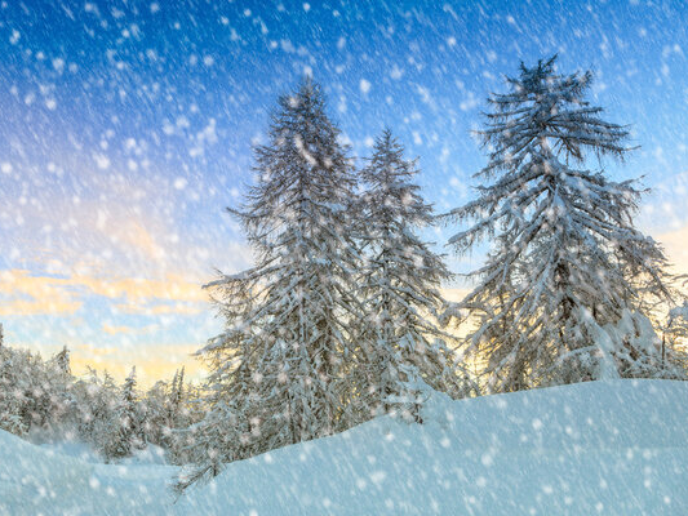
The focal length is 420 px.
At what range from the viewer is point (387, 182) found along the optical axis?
15.8 m

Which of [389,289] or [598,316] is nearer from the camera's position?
[598,316]

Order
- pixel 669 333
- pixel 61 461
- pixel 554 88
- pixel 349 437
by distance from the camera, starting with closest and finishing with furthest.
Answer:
pixel 349 437 < pixel 61 461 < pixel 669 333 < pixel 554 88

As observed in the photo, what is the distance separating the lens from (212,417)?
10328 mm

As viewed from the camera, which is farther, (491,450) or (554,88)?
(554,88)

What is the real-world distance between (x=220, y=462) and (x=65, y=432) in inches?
1920

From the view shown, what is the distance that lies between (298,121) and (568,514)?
12.0 m

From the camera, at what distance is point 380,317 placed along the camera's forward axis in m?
13.6

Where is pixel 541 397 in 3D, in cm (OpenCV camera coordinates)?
(275, 196, 594)

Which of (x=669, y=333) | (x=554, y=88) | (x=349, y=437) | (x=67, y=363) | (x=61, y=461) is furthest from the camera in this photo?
(x=67, y=363)

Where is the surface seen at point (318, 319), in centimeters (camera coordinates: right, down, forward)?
(-75, 175, 1189)

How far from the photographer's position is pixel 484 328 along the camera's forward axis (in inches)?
463

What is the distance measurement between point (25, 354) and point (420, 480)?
174 ft

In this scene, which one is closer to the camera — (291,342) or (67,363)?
(291,342)

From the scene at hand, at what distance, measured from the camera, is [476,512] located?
144 inches

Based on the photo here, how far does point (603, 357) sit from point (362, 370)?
20.1 ft

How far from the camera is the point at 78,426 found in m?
46.7

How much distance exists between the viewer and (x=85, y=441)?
46247mm

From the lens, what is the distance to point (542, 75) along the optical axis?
12.4 meters

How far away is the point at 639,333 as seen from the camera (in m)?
10.8

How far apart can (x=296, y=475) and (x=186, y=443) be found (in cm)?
781

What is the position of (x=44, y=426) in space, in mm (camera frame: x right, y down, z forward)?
(-32486, 18260, 43802)

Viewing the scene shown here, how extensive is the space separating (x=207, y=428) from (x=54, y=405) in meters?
45.5
